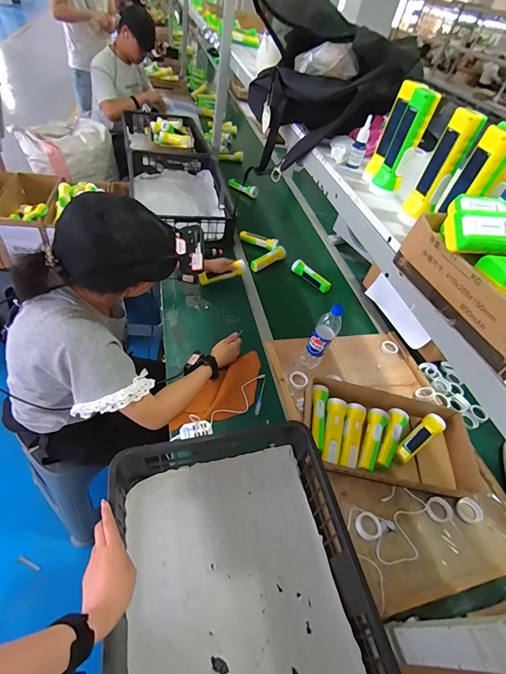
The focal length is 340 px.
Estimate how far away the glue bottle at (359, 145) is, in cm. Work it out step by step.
Edge pixels: (371, 114), (350, 169)
Real span ≈ 11.9 cm
Span in the image = √((371 − 350)² + (169 − 114)²) = 59 px
Distance = focal length × real span / span in the image = 340 × 11.9 / 59 = 68.6 cm
